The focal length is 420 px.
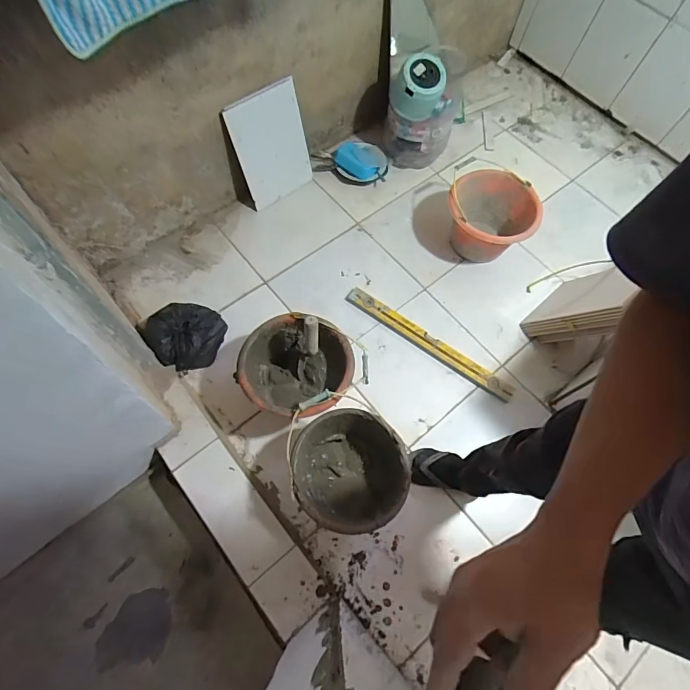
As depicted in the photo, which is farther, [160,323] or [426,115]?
[426,115]

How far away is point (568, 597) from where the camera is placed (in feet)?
0.79

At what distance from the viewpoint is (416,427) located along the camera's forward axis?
1.22 m

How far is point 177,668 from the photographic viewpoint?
1056 mm

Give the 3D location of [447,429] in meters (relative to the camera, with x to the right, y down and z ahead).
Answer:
(0.299, 0.245, 1.215)

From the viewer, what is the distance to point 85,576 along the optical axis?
1.10m

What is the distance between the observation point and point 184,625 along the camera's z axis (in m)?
1.10

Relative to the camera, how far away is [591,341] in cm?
122.8

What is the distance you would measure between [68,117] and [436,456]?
49.18 inches

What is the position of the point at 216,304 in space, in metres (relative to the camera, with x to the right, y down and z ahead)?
(-0.435, -0.137, 1.409)

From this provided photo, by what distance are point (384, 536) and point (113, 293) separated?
1.10m

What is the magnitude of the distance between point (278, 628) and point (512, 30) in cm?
267.0

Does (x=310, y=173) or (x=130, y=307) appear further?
(x=310, y=173)

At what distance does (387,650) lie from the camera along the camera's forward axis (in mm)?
988

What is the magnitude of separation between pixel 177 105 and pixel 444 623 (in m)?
1.32

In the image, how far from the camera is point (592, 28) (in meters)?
1.85

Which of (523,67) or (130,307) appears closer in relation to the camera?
(130,307)

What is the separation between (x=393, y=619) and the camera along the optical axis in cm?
101.4

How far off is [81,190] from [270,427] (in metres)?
0.83

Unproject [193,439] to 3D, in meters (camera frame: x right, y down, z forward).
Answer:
(-0.422, 0.263, 1.158)

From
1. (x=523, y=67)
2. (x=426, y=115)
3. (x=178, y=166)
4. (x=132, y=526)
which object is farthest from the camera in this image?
(x=523, y=67)

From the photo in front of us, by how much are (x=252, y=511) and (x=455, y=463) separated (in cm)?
55.9

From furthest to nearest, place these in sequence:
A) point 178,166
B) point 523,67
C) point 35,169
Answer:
point 523,67 → point 178,166 → point 35,169
